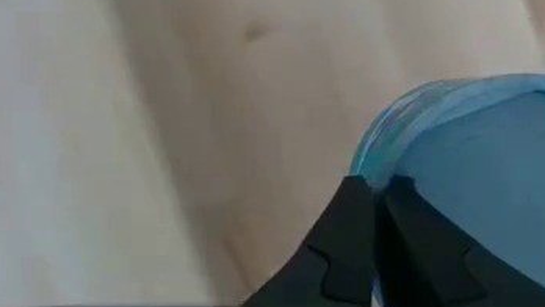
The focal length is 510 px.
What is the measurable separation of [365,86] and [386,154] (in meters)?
0.250

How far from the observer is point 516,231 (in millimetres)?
119

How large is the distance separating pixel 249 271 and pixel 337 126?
124 millimetres

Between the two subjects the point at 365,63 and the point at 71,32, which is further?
the point at 365,63

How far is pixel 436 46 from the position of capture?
0.332m

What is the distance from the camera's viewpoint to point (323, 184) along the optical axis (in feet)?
1.188

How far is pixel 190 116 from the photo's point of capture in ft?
1.209

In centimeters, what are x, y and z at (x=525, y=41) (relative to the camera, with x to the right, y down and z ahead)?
(17.1, -7.6, 32.2)

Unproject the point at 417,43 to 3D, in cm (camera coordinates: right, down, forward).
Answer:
(9.9, -7.5, 33.4)

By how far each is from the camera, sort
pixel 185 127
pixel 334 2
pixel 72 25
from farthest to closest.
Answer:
pixel 185 127, pixel 334 2, pixel 72 25

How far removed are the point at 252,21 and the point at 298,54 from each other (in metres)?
0.039

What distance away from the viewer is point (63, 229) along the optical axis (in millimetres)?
232

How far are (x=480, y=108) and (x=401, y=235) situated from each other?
0.050 meters

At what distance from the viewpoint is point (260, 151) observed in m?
0.365

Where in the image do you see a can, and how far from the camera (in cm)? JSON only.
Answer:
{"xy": [544, 187], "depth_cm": 11.7}

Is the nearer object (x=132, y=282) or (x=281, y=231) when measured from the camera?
(x=132, y=282)

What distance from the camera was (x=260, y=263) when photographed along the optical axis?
380 mm

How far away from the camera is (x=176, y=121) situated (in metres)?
0.371
